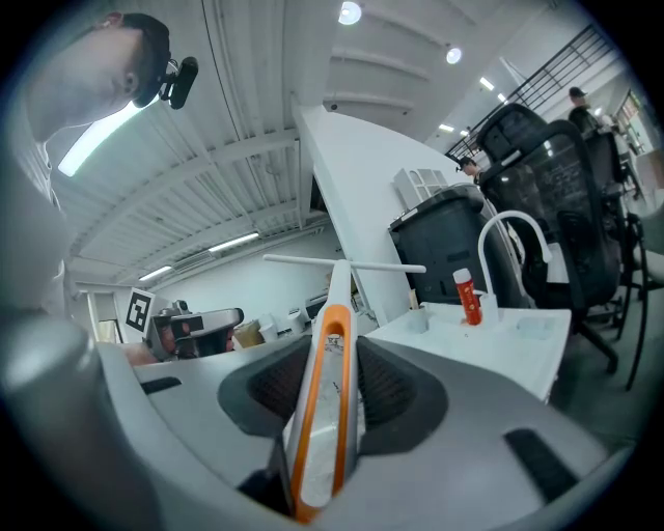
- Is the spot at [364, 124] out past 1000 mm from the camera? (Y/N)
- Y
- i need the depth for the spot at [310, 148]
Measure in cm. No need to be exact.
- 118 cm
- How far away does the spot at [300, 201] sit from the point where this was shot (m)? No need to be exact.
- 2.91 m
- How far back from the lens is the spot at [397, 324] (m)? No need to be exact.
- 0.73 m
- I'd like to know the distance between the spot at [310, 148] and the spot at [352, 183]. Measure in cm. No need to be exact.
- 57 cm
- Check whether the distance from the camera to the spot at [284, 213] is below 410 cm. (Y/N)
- Y
